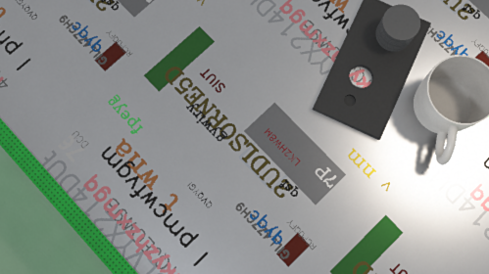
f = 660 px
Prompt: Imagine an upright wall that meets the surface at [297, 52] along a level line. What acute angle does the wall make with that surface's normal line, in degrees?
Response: roughly 0 deg

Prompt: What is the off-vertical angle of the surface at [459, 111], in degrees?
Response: roughly 90 deg

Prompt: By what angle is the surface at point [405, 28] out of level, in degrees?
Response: roughly 0 deg

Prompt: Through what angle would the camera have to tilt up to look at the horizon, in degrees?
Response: roughly 80 deg

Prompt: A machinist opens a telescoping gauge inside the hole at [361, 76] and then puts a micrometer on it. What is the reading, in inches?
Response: roughly 1 inch

